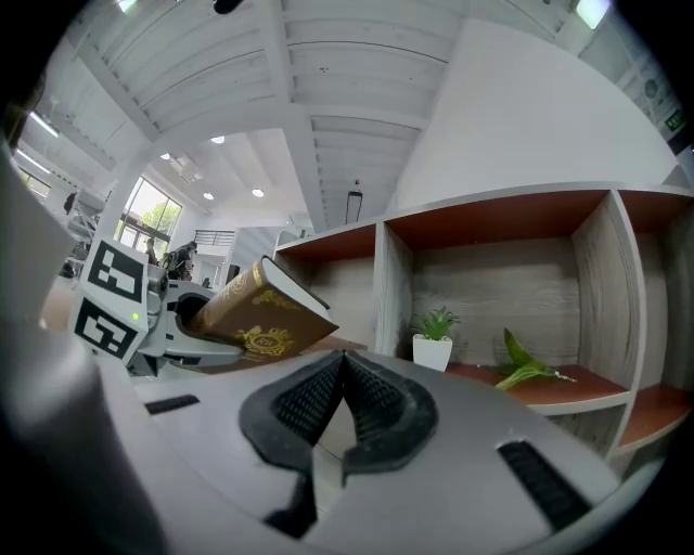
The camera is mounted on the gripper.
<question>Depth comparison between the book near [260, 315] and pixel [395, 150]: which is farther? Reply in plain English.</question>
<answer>From the camera's viewpoint, the farther of the book near [260, 315] and pixel [395, 150] is pixel [395, 150].</answer>
